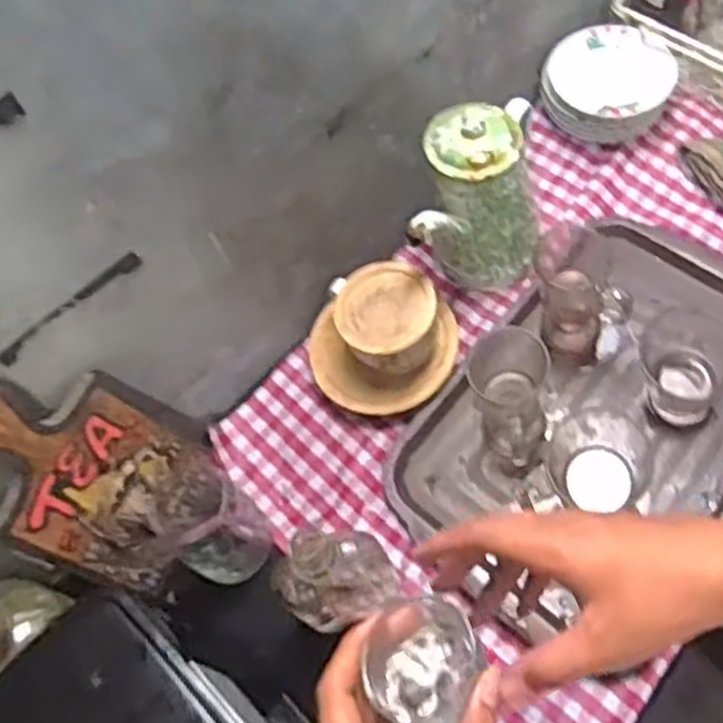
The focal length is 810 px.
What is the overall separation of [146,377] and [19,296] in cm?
17.3

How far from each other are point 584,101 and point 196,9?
0.487m

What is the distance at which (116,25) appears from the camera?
556 mm

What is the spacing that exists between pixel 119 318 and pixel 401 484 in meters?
0.314

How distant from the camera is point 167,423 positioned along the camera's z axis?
83.7cm

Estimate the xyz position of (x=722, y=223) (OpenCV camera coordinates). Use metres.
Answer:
(0.413, -0.156, 0.862)

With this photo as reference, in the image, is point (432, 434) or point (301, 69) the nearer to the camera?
point (301, 69)

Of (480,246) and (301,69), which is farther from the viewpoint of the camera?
(480,246)

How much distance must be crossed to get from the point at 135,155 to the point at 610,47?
59.3 cm

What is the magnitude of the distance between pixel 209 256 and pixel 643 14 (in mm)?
605

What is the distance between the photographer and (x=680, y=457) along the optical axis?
2.615ft

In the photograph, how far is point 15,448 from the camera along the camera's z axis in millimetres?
714

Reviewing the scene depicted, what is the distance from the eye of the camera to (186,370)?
0.861m

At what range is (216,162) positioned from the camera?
711 millimetres

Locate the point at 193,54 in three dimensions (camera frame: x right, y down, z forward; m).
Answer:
(-0.127, -0.238, 0.622)

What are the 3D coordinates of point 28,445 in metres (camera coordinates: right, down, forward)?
(-0.257, 0.059, 0.721)

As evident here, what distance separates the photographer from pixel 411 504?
844 mm

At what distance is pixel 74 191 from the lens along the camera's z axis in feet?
2.080

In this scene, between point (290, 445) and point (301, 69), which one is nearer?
point (301, 69)

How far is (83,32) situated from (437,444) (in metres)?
0.505

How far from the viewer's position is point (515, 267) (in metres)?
0.902
